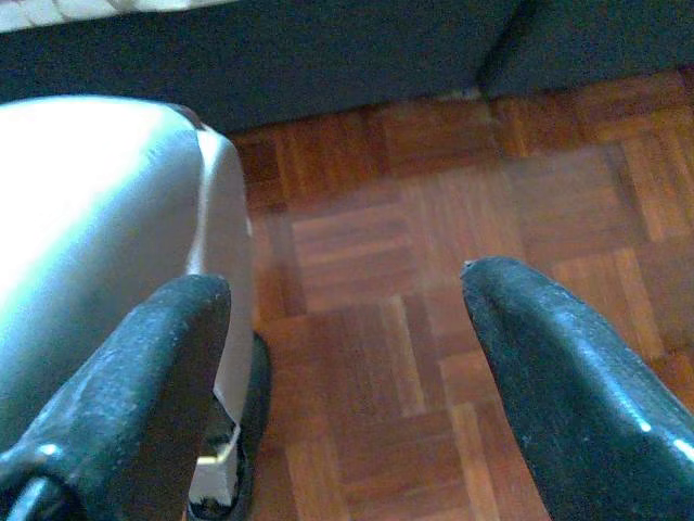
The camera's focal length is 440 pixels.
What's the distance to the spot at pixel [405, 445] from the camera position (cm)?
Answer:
50 cm, roughly.
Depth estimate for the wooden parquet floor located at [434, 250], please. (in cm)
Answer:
Its depth is about 54 cm.
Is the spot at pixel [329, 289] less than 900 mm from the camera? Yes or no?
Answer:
Yes.
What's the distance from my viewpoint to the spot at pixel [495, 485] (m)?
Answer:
About 0.50 m from the camera.
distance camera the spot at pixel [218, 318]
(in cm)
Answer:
It's about 9 cm away.
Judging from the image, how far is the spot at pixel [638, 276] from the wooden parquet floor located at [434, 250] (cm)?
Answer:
Approximately 27 cm.
